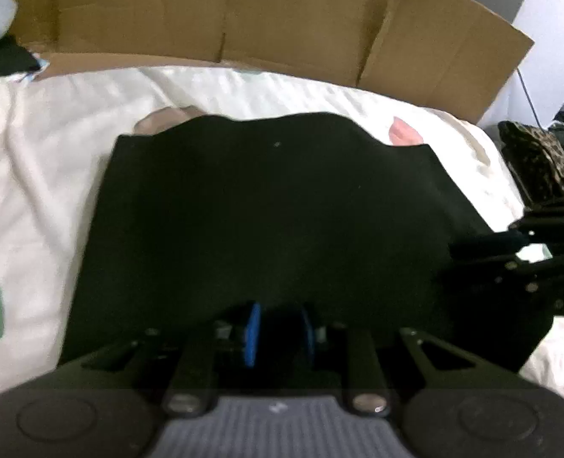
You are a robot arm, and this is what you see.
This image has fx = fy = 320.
(1) What is the depth value of the folded cardboard wall near 280,1?
Solution: Approx. 349 millimeters.
(2) what is distance of pixel 506,422 to the camera
Solution: Approx. 41 millimeters.
(3) What distance is the black garment near 280,213 from the camera at?
Solution: Approx. 184 millimeters.
(4) Which of pixel 22,275 and the white patterned bed sheet near 26,192 is at the front, depth-wise?
Solution: Pixel 22,275.
(5) What's the range from the camera to pixel 366,71?
Solution: Approx. 432 millimeters.
